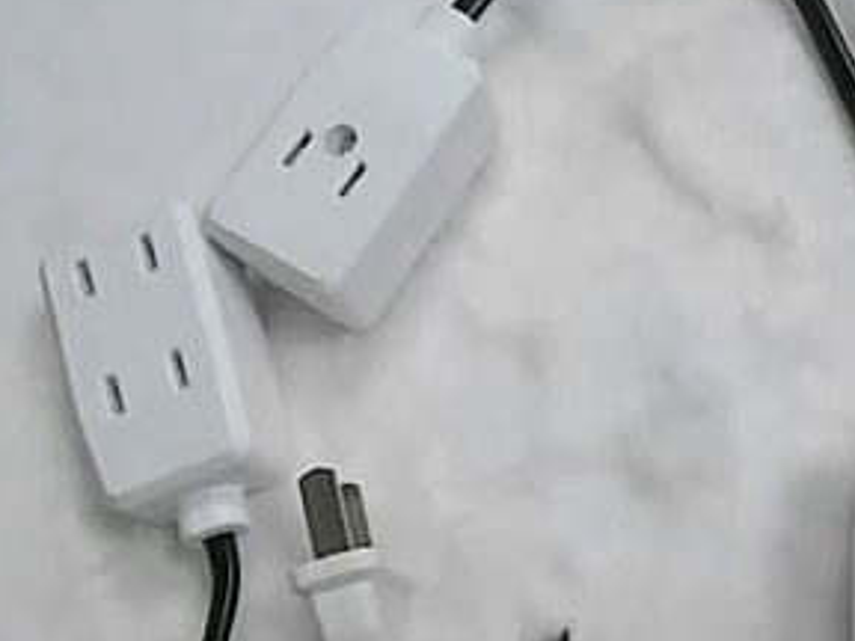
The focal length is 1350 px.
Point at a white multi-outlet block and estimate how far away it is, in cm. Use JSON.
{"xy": [155, 316], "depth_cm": 20.1}
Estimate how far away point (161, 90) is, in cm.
22.7
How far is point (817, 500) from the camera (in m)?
0.197
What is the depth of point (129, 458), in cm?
20.0
